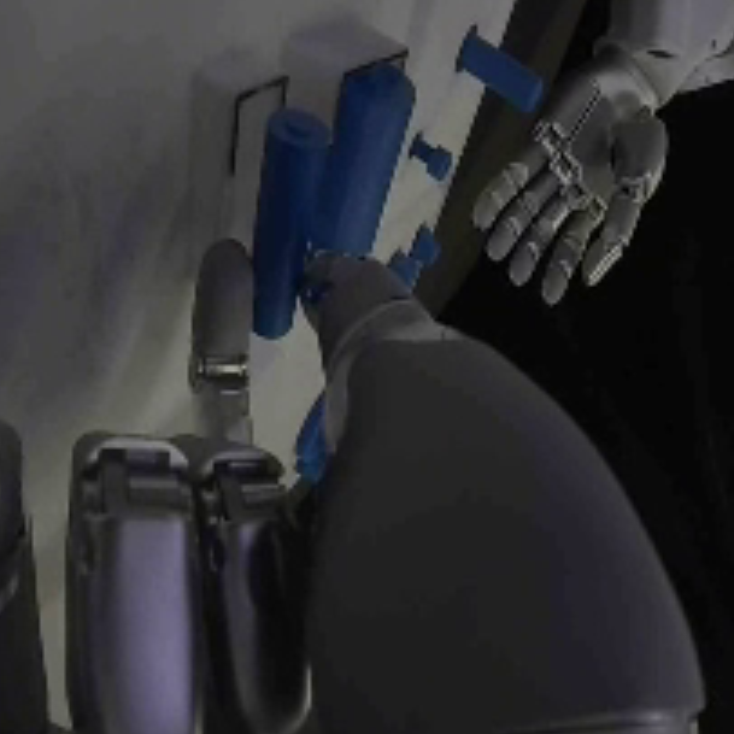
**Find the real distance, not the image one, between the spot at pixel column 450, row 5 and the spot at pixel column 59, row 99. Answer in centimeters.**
about 19.4 centimetres

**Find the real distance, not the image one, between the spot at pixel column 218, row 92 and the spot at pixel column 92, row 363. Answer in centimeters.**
about 6.6 centimetres

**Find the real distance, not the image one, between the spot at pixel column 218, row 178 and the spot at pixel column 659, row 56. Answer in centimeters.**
about 38.9 centimetres

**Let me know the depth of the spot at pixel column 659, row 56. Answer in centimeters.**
about 33.7 centimetres

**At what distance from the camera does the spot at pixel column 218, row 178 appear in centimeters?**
about 12.7 centimetres

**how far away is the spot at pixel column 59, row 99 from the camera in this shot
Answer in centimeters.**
about 7.4 centimetres

